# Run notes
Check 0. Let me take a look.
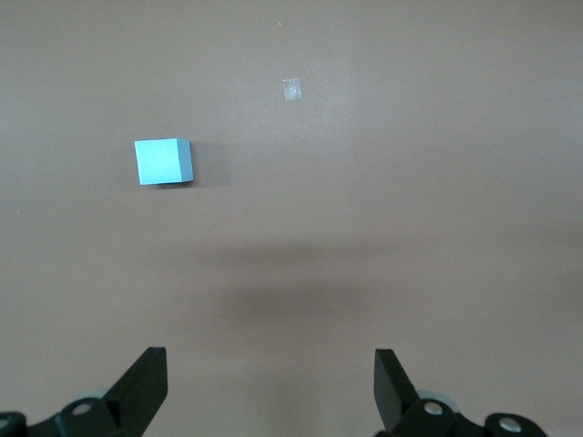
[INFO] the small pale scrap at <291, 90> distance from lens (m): 0.522
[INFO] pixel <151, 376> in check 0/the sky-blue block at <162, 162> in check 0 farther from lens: sky-blue block at <162, 162> in check 0
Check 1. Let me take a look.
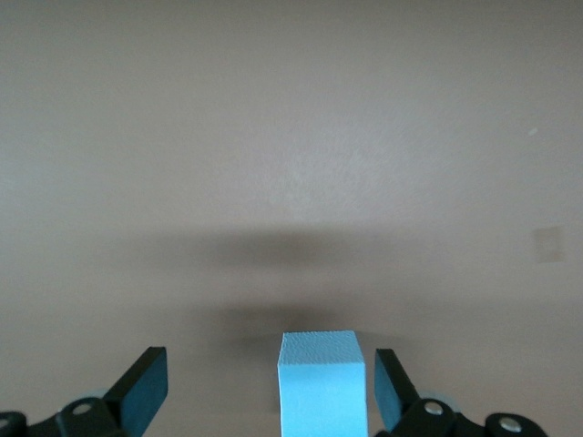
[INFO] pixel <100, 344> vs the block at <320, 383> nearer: block at <320, 383>
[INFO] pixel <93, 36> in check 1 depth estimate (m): 0.285
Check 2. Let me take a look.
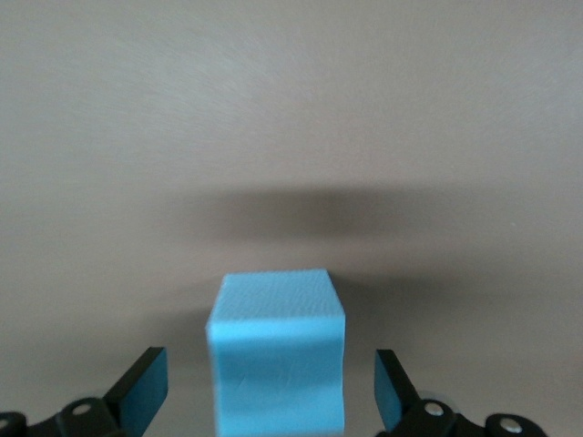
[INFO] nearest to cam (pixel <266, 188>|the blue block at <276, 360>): blue block at <276, 360>
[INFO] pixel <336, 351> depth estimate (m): 0.143
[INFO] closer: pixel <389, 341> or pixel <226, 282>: pixel <226, 282>
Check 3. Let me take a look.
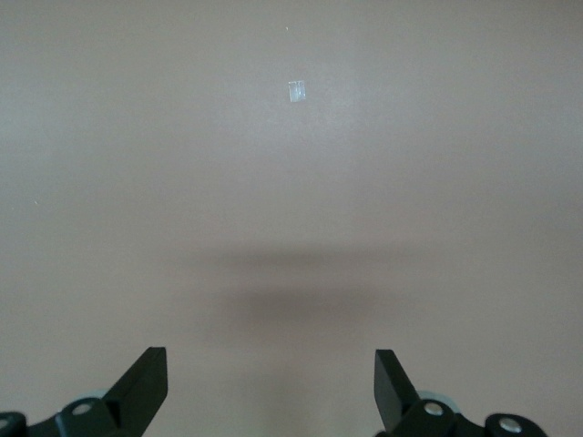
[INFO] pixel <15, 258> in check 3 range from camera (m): 0.613
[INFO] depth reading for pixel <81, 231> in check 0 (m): 0.565
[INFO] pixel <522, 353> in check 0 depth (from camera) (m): 0.597
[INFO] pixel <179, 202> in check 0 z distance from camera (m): 0.556
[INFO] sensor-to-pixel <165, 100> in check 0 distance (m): 0.528
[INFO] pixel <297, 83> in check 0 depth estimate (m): 0.520
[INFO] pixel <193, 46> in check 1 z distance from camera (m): 0.283
